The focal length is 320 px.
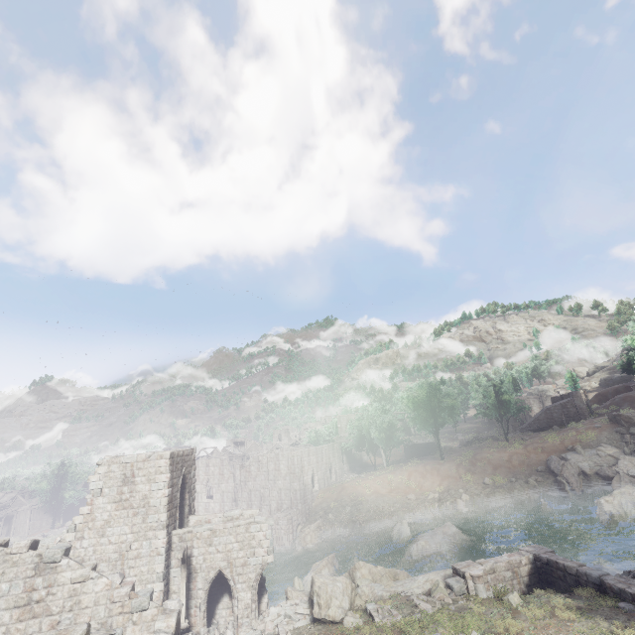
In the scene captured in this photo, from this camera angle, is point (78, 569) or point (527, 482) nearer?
point (78, 569)

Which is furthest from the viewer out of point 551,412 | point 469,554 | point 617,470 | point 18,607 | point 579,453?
point 551,412

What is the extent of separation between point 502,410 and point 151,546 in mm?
50974

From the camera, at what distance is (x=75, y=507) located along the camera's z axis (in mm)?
73875

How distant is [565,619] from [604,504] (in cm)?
2418

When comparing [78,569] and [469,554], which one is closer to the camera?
[78,569]

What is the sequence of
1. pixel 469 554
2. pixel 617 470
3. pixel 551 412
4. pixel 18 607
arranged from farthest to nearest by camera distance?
pixel 551 412, pixel 617 470, pixel 469 554, pixel 18 607

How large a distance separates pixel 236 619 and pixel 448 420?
36249 mm

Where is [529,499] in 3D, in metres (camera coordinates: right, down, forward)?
(25.12, 21.59, 37.66)

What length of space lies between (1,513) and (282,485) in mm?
68990

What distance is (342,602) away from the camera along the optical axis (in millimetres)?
16875

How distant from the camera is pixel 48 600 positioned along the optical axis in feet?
42.9

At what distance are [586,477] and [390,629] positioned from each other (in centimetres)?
3728

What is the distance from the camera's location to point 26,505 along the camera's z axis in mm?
67688

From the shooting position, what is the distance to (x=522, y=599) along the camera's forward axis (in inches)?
593

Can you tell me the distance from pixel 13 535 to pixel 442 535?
8748 centimetres

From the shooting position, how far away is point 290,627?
55.7ft

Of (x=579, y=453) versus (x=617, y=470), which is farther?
(x=579, y=453)

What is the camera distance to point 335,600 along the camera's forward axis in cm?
1670

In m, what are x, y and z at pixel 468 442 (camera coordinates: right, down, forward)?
(29.50, 24.28, 61.91)

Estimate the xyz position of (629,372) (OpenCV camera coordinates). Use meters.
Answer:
(69.29, 12.23, 70.50)

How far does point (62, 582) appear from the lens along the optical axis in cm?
1337

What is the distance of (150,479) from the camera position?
19.2 meters
